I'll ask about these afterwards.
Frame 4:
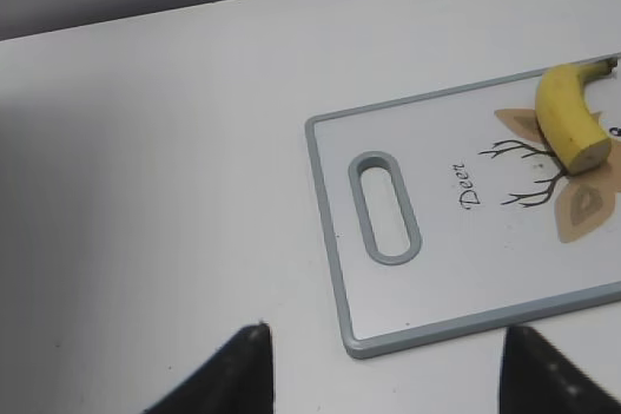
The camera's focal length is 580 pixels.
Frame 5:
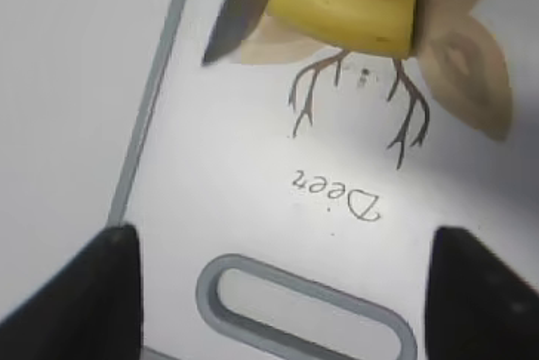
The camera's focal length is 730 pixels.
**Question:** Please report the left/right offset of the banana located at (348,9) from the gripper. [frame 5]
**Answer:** 3.0cm to the right

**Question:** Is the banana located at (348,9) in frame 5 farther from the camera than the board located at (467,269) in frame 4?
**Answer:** No

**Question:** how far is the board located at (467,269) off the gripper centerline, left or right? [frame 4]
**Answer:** 5.7cm to the right

